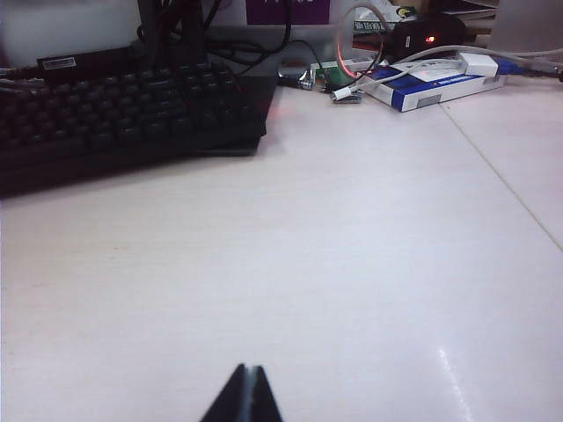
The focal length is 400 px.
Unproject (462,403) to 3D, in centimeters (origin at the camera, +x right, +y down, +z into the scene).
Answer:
(9.0, 10.0, 20.9)

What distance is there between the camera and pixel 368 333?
0.796 ft

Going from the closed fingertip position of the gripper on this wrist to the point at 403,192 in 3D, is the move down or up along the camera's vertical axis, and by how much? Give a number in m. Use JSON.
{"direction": "up", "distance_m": 0.056}

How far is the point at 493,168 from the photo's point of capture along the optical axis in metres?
0.393

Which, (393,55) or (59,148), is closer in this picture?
(59,148)

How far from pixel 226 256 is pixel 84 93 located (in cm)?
25.5

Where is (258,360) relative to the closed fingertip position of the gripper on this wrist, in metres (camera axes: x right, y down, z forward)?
(-0.008, 0.047, 0.135)

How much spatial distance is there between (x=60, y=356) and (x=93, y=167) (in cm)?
18.3

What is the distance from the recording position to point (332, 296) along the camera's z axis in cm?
26.5

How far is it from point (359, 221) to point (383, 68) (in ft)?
1.031

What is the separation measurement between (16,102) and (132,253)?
0.232m

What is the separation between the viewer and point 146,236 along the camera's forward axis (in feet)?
1.029

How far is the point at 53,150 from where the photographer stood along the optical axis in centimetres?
34.4

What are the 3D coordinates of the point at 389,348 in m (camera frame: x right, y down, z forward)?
(0.059, 0.080, 0.235)

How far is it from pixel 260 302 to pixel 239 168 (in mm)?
170

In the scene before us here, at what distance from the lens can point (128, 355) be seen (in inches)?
9.14

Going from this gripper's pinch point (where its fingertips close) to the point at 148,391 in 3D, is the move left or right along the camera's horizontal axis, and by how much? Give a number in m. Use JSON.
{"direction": "left", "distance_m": 0.066}

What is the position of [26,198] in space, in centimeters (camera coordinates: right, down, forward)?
(-23.3, -1.2, 35.6)

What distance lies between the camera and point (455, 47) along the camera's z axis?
1.841ft

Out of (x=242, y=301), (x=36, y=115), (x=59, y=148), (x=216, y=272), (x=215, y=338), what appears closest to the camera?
(x=215, y=338)

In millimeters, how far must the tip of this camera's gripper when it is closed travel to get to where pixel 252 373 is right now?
138

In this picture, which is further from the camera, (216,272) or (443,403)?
(216,272)

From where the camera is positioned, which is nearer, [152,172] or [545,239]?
[545,239]

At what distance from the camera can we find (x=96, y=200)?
35.3cm

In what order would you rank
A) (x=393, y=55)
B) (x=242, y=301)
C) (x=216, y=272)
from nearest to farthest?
(x=242, y=301) → (x=216, y=272) → (x=393, y=55)

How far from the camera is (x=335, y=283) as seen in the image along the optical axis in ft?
0.900

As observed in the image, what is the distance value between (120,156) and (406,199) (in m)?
0.259
